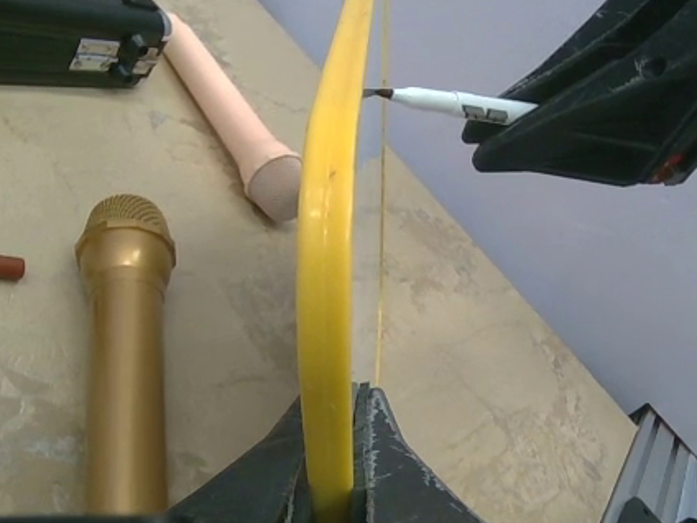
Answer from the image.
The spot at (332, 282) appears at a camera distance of 8.2 centimeters.
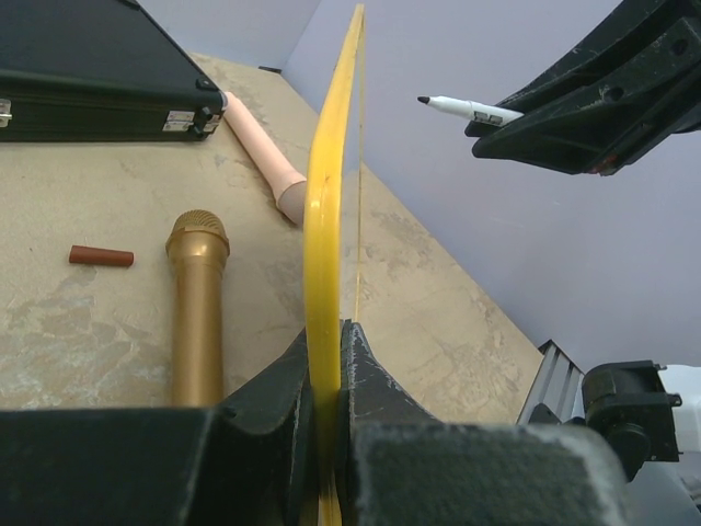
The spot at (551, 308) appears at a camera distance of 69.0 centimeters.
